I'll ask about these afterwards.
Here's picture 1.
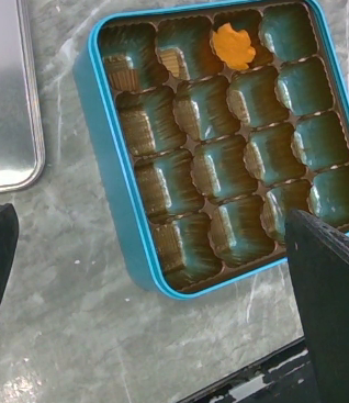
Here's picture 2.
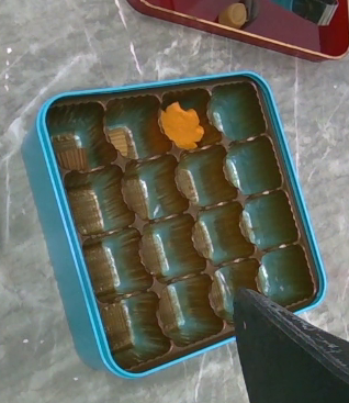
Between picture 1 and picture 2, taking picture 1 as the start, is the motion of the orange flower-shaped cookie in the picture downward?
yes
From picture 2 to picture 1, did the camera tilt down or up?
down
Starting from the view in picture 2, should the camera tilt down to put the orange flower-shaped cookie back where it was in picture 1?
yes
